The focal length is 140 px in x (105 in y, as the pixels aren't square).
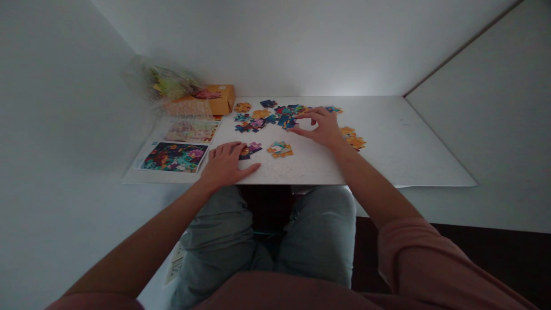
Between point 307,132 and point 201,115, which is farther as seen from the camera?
point 201,115

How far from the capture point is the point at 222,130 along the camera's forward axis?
0.443 metres

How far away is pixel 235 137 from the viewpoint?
43.0 centimetres

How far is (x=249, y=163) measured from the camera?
0.384m

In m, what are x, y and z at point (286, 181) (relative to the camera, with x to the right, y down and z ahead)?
(0.028, 0.087, 0.360)

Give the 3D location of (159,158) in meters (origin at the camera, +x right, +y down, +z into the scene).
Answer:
(-0.329, 0.014, 0.380)

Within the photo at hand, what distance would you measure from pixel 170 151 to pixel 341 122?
0.549 meters

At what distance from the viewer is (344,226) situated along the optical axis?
385mm

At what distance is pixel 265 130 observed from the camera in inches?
17.75

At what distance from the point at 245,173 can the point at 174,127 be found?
0.323 meters

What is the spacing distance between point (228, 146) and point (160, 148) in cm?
22.2

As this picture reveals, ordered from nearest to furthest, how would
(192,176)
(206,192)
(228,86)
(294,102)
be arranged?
(206,192)
(192,176)
(228,86)
(294,102)

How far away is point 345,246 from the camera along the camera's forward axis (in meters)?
0.374

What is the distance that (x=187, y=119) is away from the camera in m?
0.436

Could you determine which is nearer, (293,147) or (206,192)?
(206,192)

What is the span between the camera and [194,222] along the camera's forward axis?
14.28 inches

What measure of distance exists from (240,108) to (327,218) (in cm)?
52.6

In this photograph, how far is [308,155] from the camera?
1.323 ft

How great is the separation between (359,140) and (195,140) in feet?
1.621

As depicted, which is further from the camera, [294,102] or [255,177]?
[294,102]

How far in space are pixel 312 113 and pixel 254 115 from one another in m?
0.207

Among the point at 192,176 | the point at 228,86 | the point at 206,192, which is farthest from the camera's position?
the point at 228,86

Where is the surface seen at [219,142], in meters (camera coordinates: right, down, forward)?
(-0.171, -0.050, 0.418)
